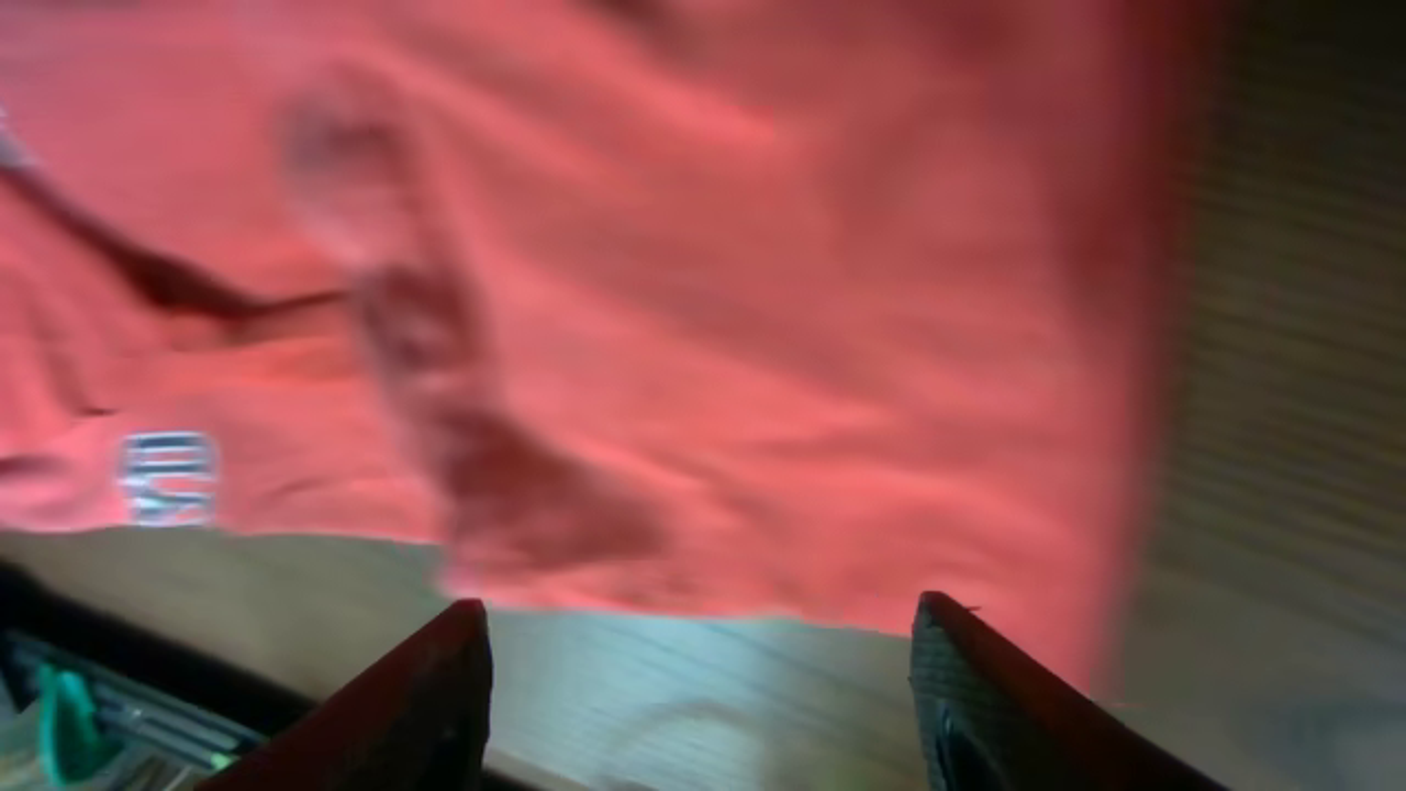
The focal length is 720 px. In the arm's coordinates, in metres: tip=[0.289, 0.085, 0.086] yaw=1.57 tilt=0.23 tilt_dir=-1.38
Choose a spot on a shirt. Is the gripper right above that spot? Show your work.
Shirt: at (726, 286)
Going straight down, the gripper lands at: (788, 356)
Offset right in the picture ~ -0.017 m
Offset up in the picture ~ 0.017 m
Picture right, in the arm's axes = (cos(yaw), sin(yaw)) = (cos(1.57), sin(1.57)) = (0.001, 1.000)
Picture up, in the arm's axes = (-sin(yaw), cos(yaw)) = (-1.000, 0.001)
Move = offset right * picture right + offset up * picture up = -0.017 * (0.001, 1.000) + 0.017 * (-1.000, 0.001) = (-0.017, -0.017) m
New position = tip + move = (0.289, 0.085) + (-0.017, -0.017) = (0.272, 0.068) m
Length of the move = sqrt((-0.017)**2 + (-0.017)**2) = 0.024 m
Lined up (within 0.02 m)? 0.024 >= 0.02, so no
